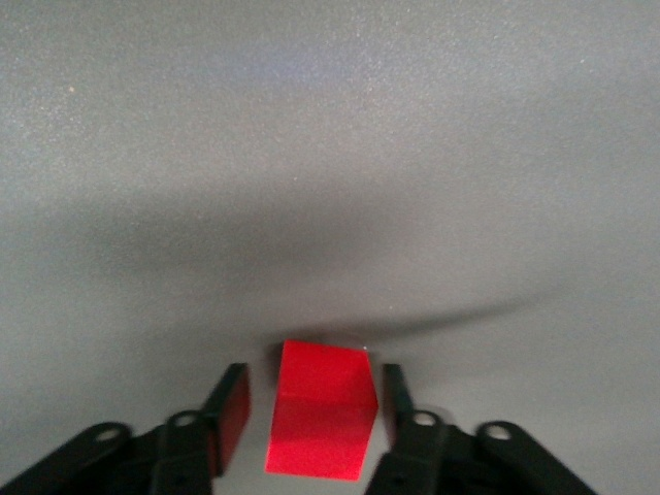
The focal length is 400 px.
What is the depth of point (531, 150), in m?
0.143
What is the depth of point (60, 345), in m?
0.151
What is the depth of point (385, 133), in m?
0.138
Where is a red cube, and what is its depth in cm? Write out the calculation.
Pixel: (322, 411)
Edges: (274, 405), (374, 420)
Span in pixels = sqrt((374 - 274)^2 + (420 - 405)^2) = 101 px
Actual span ≈ 3.4 cm
Depth = focal length * actual span / span in pixels = 400 * 3.4 / 101 = 13.5 cm
